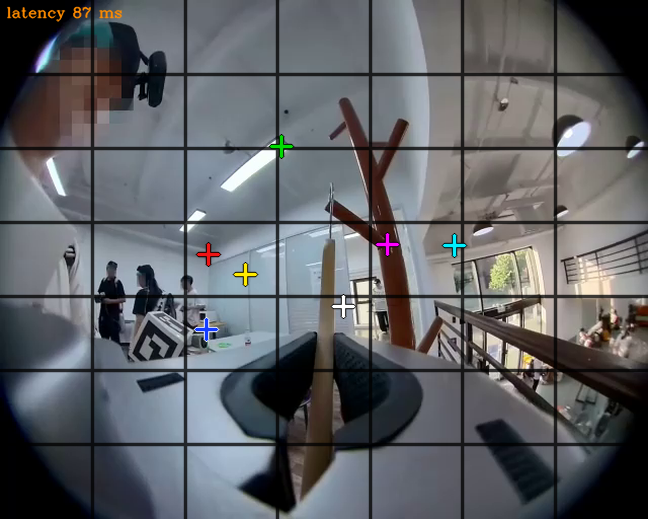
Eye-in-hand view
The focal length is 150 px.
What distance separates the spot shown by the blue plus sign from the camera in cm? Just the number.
297
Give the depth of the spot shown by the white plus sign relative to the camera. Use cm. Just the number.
218
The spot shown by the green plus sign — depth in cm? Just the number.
146
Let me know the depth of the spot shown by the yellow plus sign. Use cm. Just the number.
329
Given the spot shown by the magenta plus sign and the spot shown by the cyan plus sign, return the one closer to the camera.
spot shown by the magenta plus sign
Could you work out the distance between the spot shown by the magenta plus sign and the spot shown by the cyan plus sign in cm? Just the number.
538
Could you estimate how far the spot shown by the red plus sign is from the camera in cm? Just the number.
446
